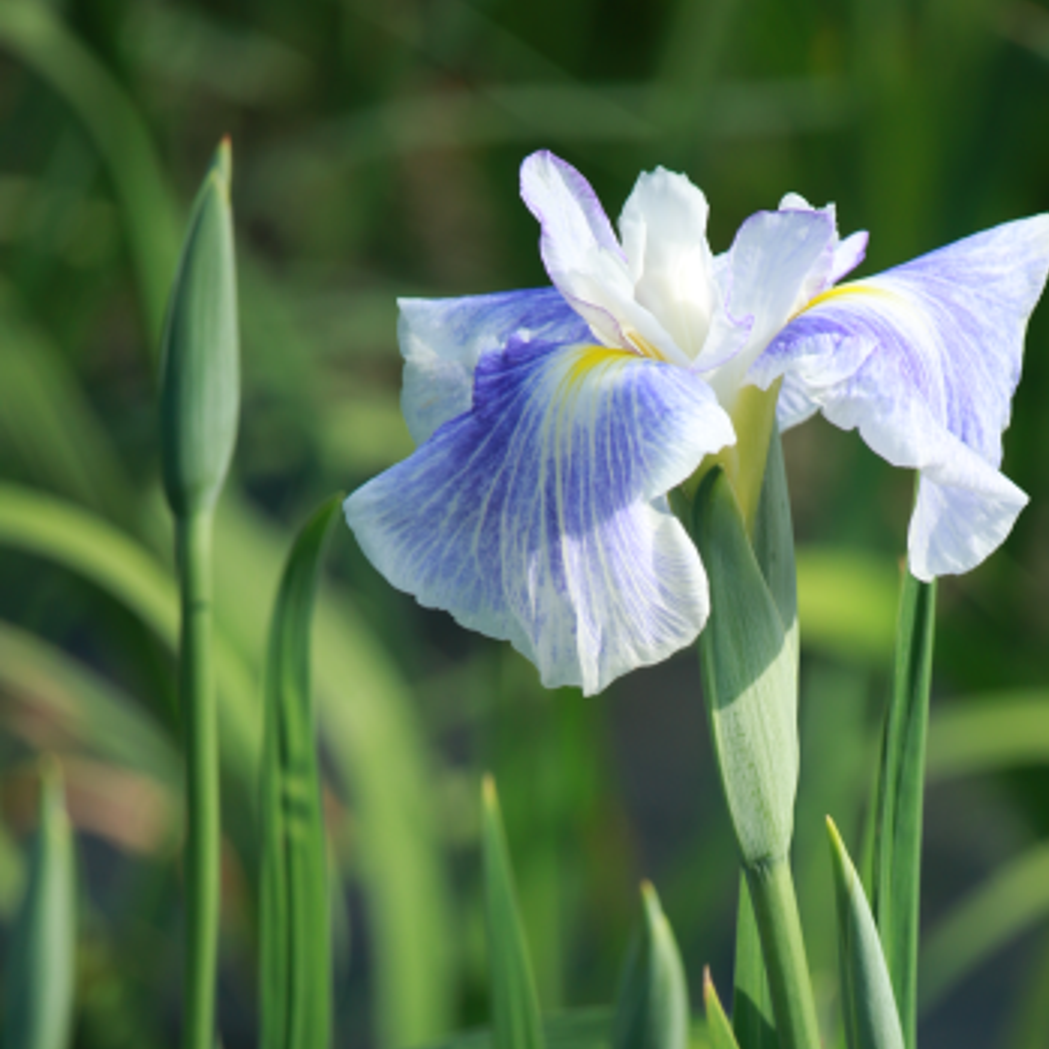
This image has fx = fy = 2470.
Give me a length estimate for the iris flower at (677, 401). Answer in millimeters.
115 millimeters
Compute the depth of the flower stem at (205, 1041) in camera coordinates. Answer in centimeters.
47.3 centimeters
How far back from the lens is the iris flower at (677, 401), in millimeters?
375 millimeters
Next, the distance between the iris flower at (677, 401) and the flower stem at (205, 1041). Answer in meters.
0.172 meters
